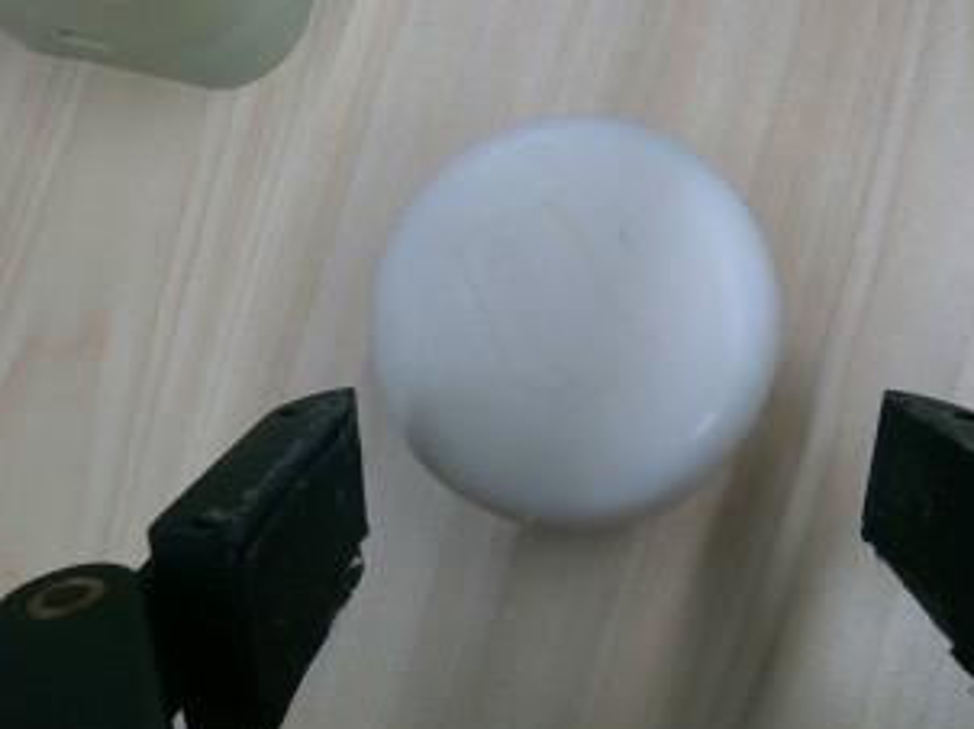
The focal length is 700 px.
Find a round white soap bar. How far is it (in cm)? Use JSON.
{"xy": [575, 330], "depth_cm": 10.3}
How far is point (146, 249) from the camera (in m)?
0.16
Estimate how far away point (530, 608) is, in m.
0.14
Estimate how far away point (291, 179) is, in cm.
15.4
